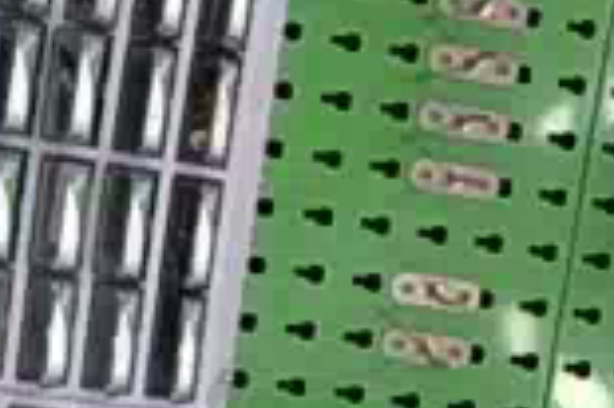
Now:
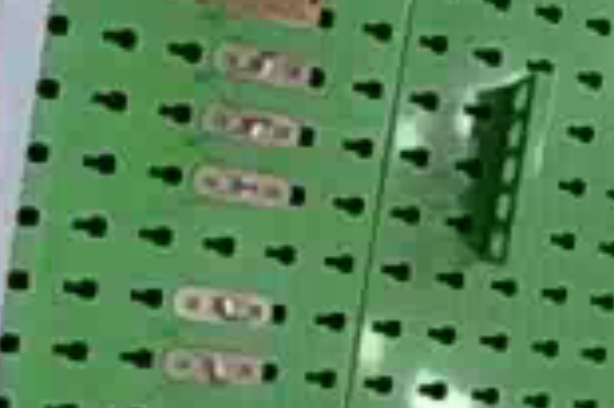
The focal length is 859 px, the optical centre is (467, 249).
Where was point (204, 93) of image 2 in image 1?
[420, 91]
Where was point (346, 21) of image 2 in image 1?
[552, 21]
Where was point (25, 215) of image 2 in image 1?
[263, 206]
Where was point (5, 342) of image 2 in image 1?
[245, 321]
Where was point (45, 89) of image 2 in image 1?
[280, 90]
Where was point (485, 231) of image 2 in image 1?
out of view
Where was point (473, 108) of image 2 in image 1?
out of view
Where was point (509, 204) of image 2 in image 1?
out of view
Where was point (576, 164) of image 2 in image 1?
out of view
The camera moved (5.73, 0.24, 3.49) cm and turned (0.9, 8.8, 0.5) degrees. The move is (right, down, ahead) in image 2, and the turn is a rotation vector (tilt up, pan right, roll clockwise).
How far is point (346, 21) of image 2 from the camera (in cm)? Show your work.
In image 1: (552, 21)
Lens distortion: small
Corrected for the turn = (552, 21) rotated by (-0.9, -8.8, -0.5) degrees = (418, 36)
Parallax in x = 418 - 346 = 72 px
Pixels from centre = 418 - 467 = -49 px
Depth = (focal length * move right - pixels from centre * move ahead) / parallax = (859 * 5.73 - (-49) * 3.49) / 72 = (4922.07 - (-171.01)) / 72 = 5093.08 / 72 = 70.7 cm
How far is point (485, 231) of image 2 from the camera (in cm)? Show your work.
In image 1: out of view, so can't triangulate
Depth ~ 73.5 cm
